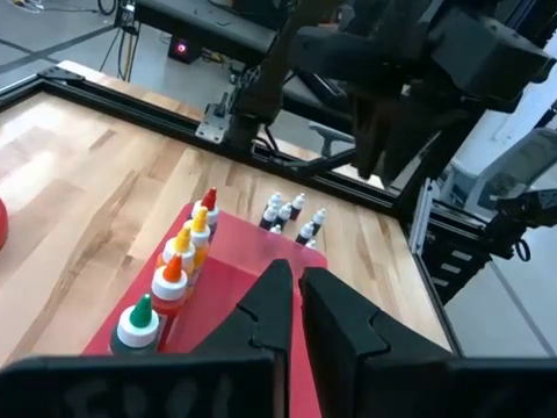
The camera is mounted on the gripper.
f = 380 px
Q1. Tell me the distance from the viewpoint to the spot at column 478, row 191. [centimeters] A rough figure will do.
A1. Approximately 256cm.

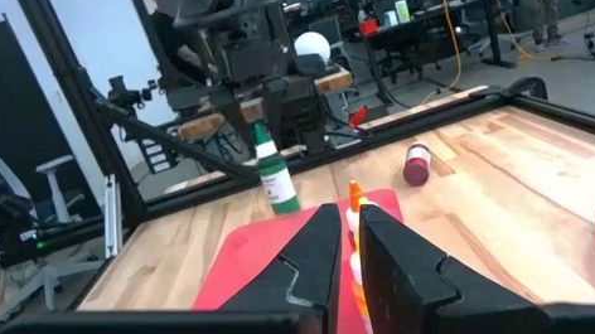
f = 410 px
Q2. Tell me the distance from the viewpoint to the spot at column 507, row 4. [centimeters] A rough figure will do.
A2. Approximately 444cm.

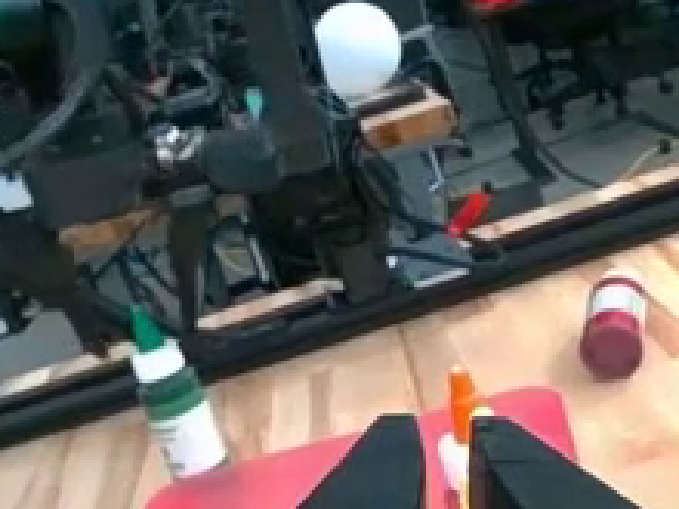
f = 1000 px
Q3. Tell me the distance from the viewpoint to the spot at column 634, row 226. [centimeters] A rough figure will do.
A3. Approximately 76cm.

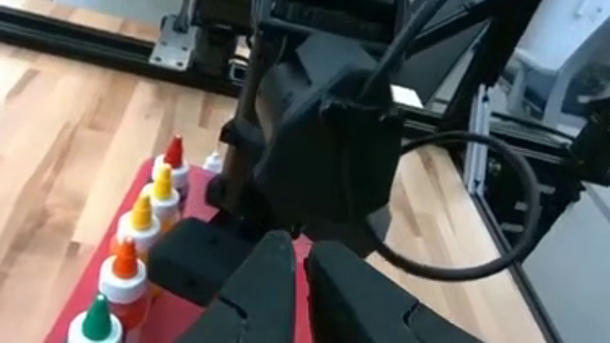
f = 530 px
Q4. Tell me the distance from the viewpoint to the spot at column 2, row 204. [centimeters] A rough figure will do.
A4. Approximately 44cm.

